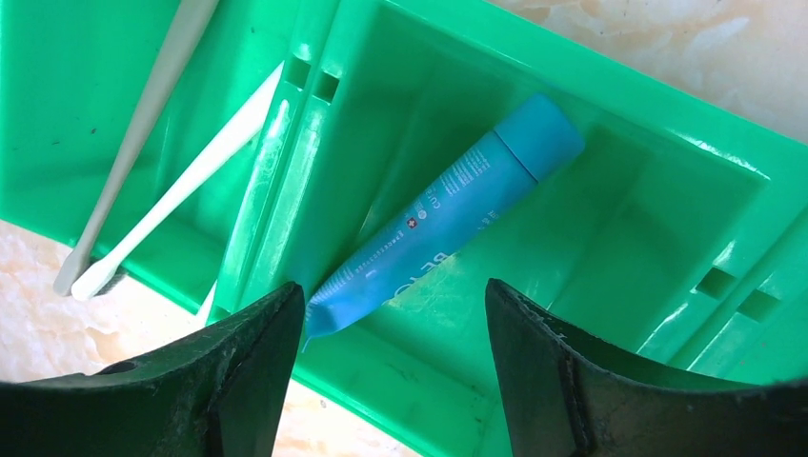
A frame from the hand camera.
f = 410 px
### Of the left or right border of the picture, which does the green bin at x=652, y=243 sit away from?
Left.

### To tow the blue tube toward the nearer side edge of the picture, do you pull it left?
No.

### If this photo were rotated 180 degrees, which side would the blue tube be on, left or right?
Left.

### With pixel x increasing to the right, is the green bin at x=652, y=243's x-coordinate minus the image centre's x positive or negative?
Positive.

